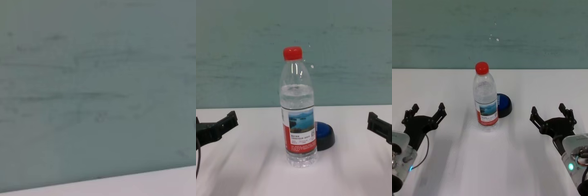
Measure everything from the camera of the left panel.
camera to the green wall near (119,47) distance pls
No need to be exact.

47 cm

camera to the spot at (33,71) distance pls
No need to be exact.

47 cm

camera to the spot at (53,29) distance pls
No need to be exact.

46 cm

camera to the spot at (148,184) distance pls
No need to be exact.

47 cm

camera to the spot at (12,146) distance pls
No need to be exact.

49 cm

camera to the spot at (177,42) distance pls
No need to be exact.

47 cm

